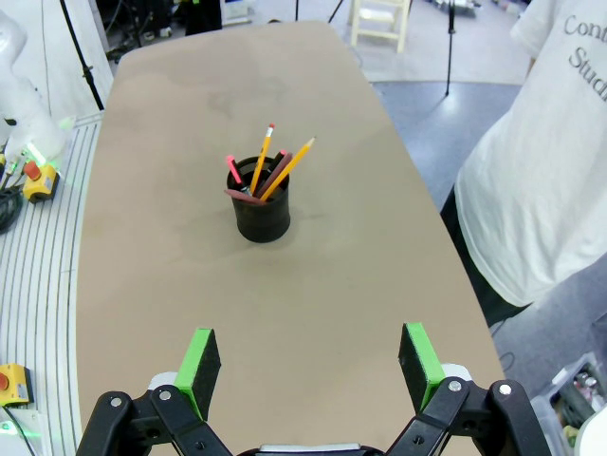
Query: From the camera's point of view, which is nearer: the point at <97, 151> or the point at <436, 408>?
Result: point at <436, 408>
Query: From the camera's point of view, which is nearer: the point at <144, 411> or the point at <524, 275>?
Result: point at <144, 411>
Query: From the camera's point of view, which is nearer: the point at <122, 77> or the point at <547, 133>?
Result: point at <547, 133>
